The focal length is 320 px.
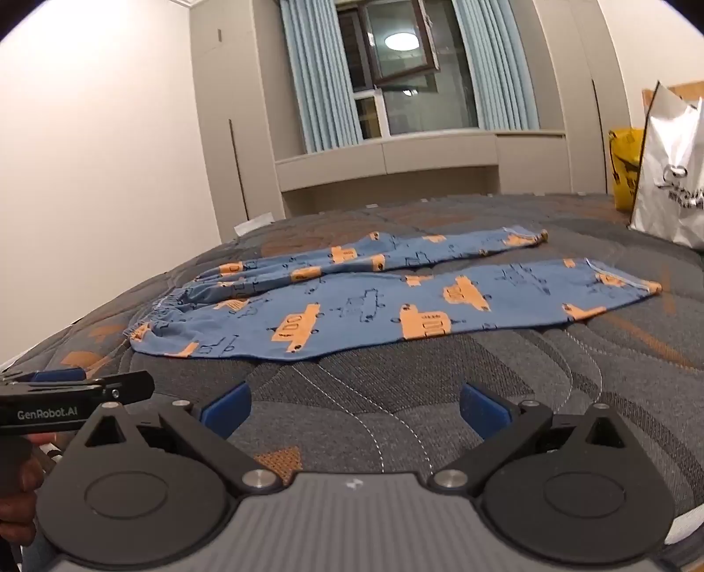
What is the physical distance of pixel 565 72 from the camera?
129.3 cm

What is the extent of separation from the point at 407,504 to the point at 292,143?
98.25 inches

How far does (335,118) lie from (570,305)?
92.59 inches

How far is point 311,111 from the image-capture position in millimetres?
2146

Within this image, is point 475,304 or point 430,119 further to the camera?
point 430,119

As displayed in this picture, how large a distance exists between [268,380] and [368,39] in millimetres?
2849

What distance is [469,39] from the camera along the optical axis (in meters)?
1.683

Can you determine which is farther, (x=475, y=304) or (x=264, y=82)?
(x=264, y=82)

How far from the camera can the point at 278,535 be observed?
0.133 ft

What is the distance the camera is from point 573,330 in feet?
0.791

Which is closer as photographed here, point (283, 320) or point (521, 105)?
point (283, 320)

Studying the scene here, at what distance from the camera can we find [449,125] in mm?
2321

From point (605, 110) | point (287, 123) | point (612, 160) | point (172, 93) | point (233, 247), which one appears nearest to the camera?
point (612, 160)

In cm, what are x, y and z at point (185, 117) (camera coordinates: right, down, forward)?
(-120.2, -129.9, 176.9)

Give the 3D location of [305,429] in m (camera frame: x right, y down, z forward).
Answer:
(-0.032, 0.077, 0.187)

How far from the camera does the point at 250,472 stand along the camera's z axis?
56mm

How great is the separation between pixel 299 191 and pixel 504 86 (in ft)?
5.589

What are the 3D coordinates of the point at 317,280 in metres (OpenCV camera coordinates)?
(-0.056, -0.033, 0.452)

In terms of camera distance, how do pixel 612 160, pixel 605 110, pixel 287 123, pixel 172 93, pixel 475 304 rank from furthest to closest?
pixel 287 123 → pixel 172 93 → pixel 605 110 → pixel 612 160 → pixel 475 304

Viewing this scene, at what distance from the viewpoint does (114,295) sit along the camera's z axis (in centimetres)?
138.2

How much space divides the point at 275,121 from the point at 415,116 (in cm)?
115.7

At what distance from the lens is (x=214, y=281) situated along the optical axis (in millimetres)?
505

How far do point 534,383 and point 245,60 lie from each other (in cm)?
241.5
